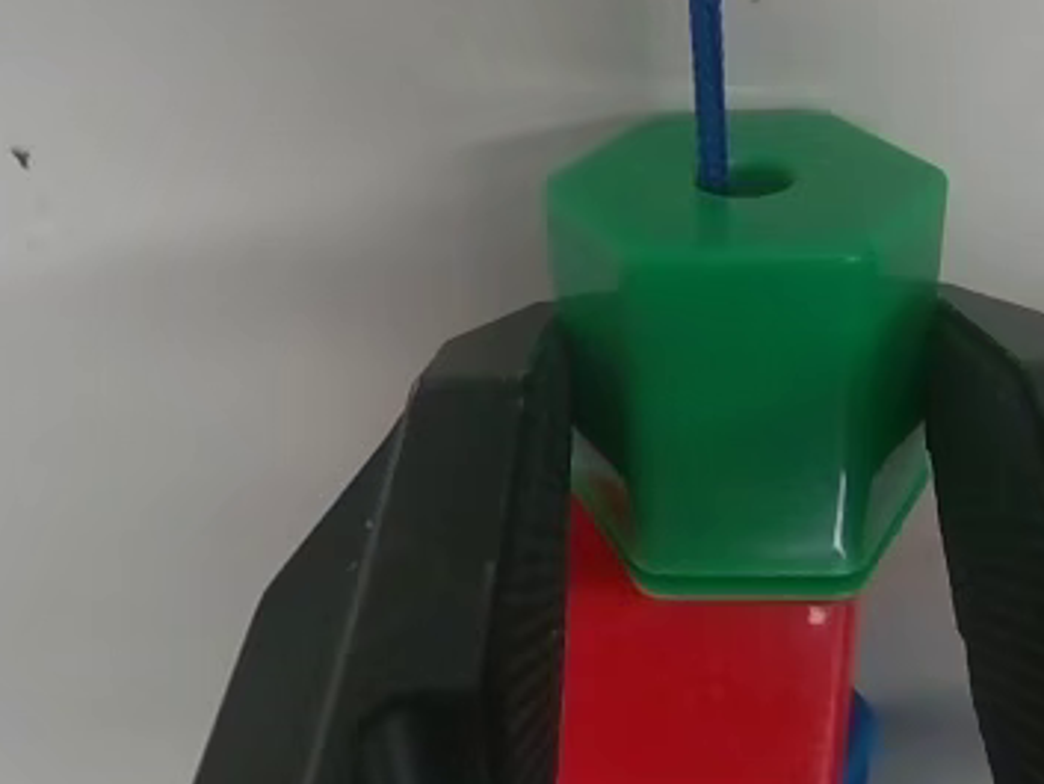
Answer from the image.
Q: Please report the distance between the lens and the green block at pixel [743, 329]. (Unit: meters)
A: Roughly 0.082 m.
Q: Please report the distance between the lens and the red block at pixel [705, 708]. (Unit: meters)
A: Roughly 0.102 m.
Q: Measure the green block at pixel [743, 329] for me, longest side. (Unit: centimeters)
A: Best guess, 3.8 cm.
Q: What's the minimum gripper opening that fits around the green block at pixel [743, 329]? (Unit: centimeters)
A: Looks like 2.7 cm.
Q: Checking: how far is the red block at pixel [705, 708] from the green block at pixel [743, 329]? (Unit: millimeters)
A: They're about 41 mm apart.
